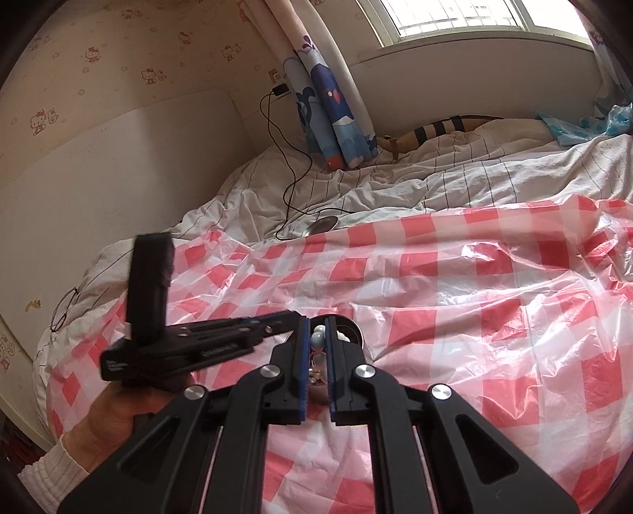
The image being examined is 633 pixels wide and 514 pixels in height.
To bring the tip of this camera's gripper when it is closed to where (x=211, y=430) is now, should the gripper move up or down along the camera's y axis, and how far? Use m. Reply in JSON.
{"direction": "down", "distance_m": 0.017}

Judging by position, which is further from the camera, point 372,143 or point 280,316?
point 372,143

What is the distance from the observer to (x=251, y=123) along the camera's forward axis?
3.329 feet

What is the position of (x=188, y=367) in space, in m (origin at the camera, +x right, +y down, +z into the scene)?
(-0.080, 0.064, 0.127)

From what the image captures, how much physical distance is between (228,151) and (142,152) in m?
0.41

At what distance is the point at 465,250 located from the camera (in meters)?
0.31

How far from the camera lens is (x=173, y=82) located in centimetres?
70.1

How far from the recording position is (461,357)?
0.674ft

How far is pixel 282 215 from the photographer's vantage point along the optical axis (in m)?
0.76

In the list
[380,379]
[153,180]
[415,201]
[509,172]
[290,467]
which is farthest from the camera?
[153,180]

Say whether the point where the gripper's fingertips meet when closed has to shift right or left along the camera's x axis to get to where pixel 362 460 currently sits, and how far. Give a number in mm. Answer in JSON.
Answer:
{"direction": "right", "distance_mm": 39}

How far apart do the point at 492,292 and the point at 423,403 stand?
0.858ft

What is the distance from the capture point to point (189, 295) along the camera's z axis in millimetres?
466

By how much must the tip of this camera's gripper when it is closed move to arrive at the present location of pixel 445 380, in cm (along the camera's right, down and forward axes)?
(12.0, 7.2, 5.9)

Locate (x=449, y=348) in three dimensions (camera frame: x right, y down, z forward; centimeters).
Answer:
(14.2, 8.9, 22.4)

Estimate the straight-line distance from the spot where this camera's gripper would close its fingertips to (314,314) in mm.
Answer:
225

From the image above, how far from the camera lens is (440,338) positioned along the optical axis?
24.2cm

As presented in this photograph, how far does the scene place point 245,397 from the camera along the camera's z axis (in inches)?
2.57

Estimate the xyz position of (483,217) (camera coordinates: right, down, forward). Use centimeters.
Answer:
(25.7, -7.4, 30.9)

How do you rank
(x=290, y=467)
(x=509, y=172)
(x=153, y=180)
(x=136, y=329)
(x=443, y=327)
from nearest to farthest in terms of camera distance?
(x=136, y=329), (x=290, y=467), (x=443, y=327), (x=509, y=172), (x=153, y=180)

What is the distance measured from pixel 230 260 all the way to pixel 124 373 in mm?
493

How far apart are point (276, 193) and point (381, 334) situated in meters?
0.61

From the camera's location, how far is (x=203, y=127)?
85.7cm

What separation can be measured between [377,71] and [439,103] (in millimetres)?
257

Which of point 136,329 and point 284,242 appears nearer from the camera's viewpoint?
point 136,329

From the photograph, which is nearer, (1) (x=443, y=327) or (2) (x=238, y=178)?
(1) (x=443, y=327)

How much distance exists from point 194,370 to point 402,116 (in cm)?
95.3
